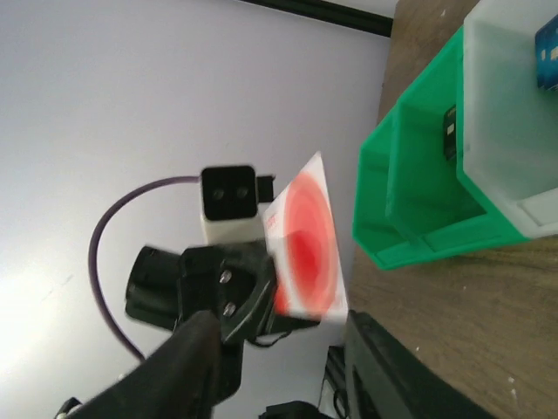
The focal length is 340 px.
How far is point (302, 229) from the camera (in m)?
0.134
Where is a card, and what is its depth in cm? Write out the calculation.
Location: (301, 240)
Opposite edges: (290, 182), (313, 319)
Apparent size = √((313 - 290)² + (319 - 182)²) = 139 px
Physical size ≈ 5.5 cm
Depth = focal length · physical size / apparent size = 340 · 5.5 / 139 = 13.5 cm
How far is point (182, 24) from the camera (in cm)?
74.3
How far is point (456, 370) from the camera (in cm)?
32.9
